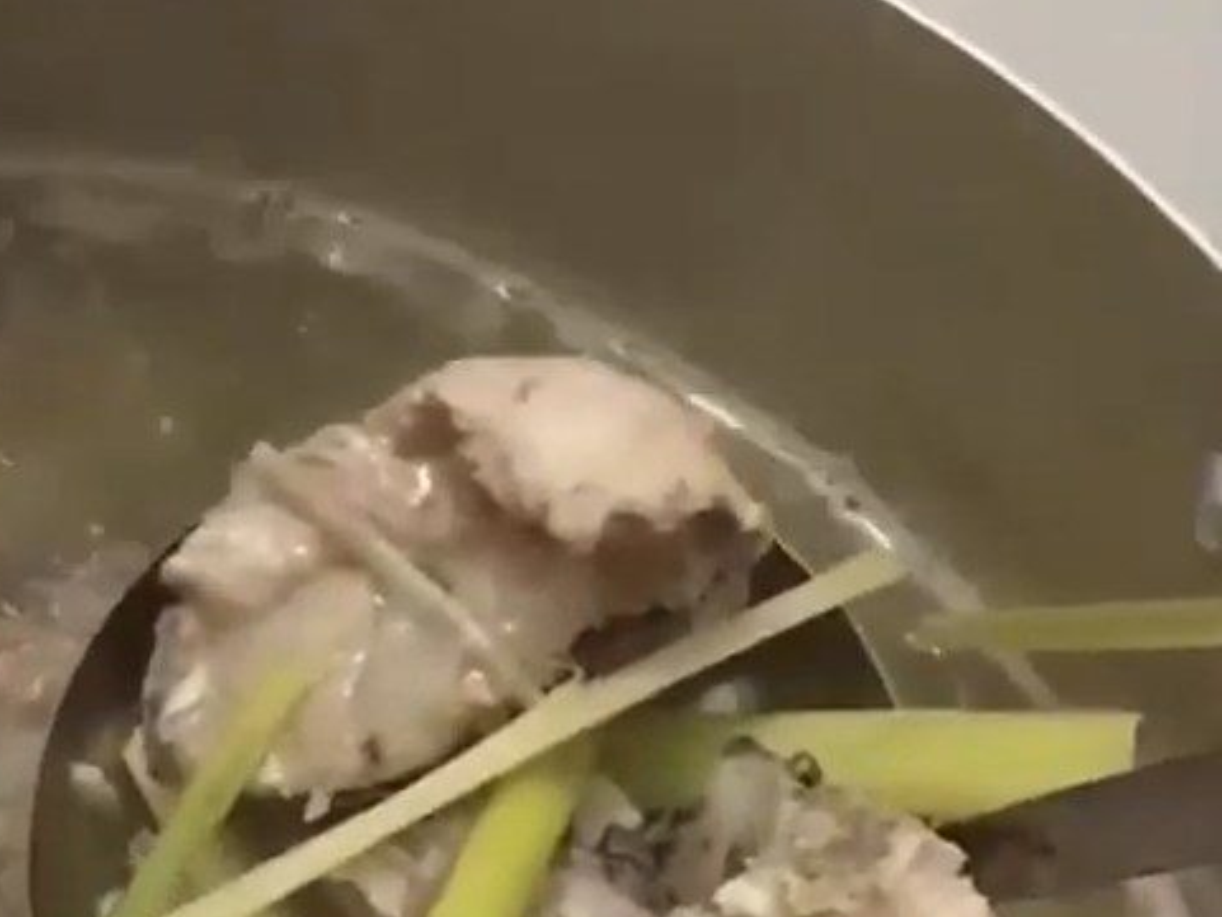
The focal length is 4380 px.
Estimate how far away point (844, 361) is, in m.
0.591
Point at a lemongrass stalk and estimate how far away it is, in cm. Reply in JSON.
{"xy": [478, 773], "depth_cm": 48.3}
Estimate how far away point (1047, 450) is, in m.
0.575
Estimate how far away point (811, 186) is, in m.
0.576
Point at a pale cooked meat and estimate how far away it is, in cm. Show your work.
Location: (478, 524)
Endpoints: (148, 687), (717, 453)
Apparent span = sqrt((717 - 148)**2 + (687 - 453)**2) = 615 px
Real span ~ 7.0 cm
Depth = focal length * real span / apparent span = 4380 * 7.0 / 615 = 49.9 cm
